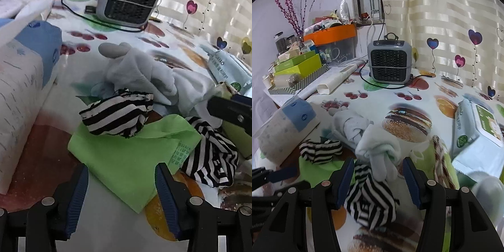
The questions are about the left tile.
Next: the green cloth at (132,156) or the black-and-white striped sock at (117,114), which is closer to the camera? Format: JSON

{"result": "black-and-white striped sock"}

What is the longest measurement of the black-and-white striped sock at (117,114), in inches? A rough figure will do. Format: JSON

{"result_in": 2}

